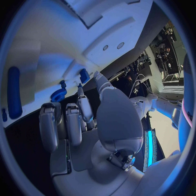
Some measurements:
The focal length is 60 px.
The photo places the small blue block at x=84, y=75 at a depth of 13 centimeters.
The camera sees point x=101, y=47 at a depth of 9 centimeters.
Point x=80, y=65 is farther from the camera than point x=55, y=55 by 6 centimeters.
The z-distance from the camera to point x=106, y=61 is 16 centimeters.
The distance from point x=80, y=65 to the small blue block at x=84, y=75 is 2 centimeters.
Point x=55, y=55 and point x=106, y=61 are 15 centimeters apart.
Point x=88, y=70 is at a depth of 16 centimeters.
